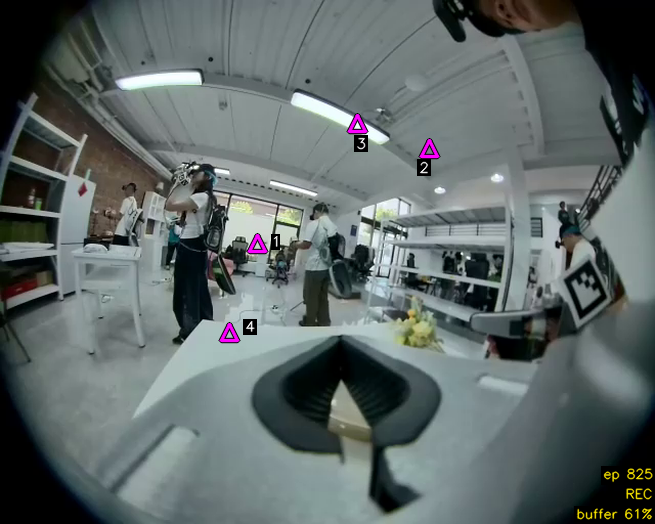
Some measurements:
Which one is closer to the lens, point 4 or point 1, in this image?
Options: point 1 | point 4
point 4
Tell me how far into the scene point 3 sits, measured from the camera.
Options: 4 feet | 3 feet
4 feet
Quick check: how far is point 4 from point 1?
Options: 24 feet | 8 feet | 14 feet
14 feet
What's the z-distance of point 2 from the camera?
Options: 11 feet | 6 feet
6 feet
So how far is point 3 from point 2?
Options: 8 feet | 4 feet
4 feet
